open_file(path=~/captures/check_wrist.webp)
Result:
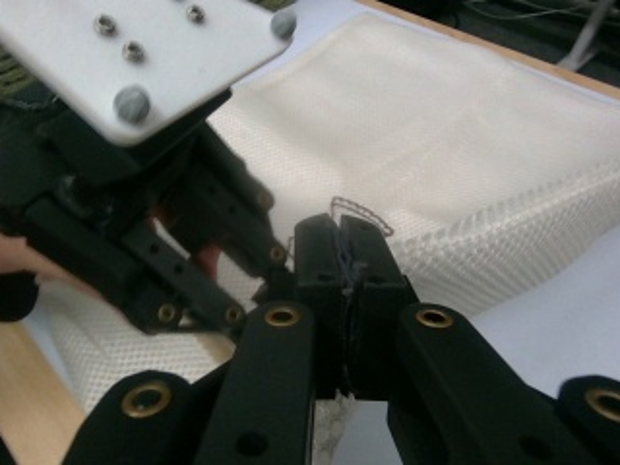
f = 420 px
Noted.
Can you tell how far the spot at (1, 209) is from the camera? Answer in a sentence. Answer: The range from the camera to the spot at (1, 209) is 0.121 meters.
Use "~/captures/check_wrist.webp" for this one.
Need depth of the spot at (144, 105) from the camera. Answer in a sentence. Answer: Seen from the camera, the spot at (144, 105) lies at a depth of 0.084 meters.
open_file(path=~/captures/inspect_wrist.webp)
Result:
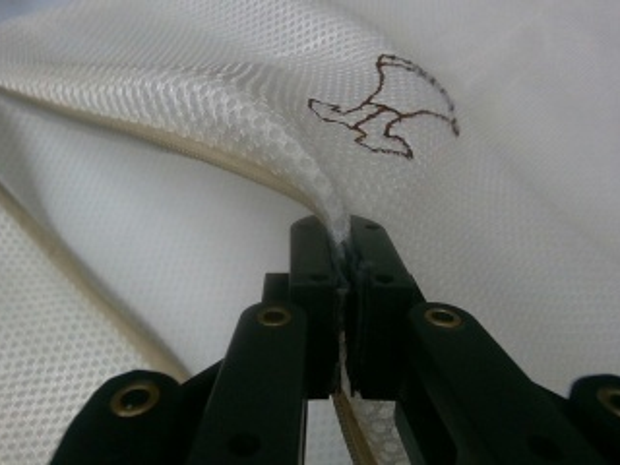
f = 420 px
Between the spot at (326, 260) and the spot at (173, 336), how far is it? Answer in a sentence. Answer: The segment joining the spot at (173, 336) and the spot at (326, 260) has a length of 0.112 meters.
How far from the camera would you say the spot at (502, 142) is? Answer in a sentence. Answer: From the viewpoint of this photo, the spot at (502, 142) is 0.237 meters away.
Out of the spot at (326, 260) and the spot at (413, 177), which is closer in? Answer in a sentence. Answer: Between the spot at (326, 260) and the spot at (413, 177), the one closer to the camera is the spot at (326, 260).
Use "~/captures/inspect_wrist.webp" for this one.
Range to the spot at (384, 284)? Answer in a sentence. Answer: The depth of the spot at (384, 284) is 0.080 meters.
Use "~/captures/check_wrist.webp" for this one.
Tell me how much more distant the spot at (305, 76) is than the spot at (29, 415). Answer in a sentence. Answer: The spot at (305, 76) is more remote from the camera than the spot at (29, 415) by 0.172 meters.
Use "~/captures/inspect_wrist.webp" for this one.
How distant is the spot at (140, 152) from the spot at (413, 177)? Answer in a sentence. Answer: Between the spot at (413, 177) and the spot at (140, 152), the distance is 0.131 meters.
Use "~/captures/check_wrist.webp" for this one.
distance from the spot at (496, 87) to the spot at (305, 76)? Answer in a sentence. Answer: The spot at (305, 76) lies at a distance from the spot at (496, 87) of about 0.184 meters.
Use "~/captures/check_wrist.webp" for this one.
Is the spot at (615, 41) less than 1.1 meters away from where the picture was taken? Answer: No.
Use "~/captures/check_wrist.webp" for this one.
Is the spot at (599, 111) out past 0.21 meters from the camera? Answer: Yes.
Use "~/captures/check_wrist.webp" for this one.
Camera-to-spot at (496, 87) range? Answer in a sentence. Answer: From the lens, the spot at (496, 87) is about 0.407 meters away.
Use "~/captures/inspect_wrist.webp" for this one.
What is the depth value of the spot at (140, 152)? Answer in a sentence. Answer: Measured from the camera, the spot at (140, 152) is 0.193 meters away.
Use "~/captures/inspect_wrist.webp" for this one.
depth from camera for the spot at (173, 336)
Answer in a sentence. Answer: Relative to the camera, the spot at (173, 336) sits at a depth of 0.176 meters.
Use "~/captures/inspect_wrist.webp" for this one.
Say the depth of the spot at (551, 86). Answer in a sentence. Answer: The spot at (551, 86) sits 0.256 meters from the camera.
